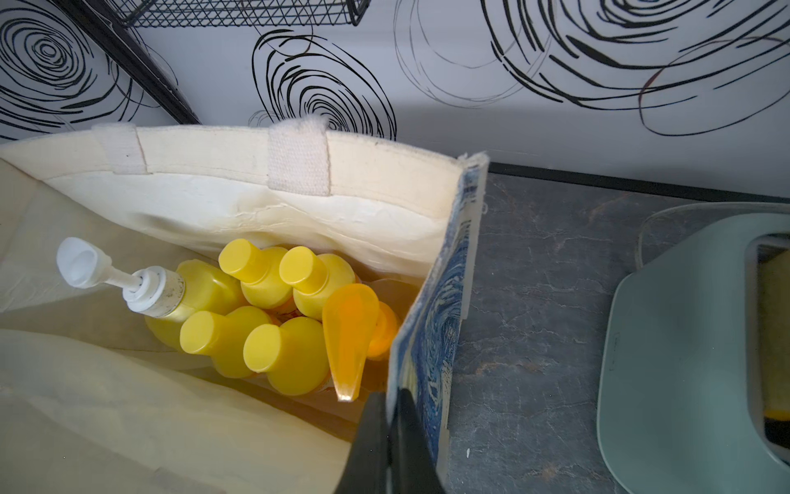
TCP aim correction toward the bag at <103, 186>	Left by 23 cm, up by 3 cm.
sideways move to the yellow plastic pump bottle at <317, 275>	Left by 5 cm.
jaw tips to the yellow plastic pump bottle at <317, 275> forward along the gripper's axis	10 cm.
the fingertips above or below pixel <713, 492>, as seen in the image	Above.
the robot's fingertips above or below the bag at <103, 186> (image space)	Below.
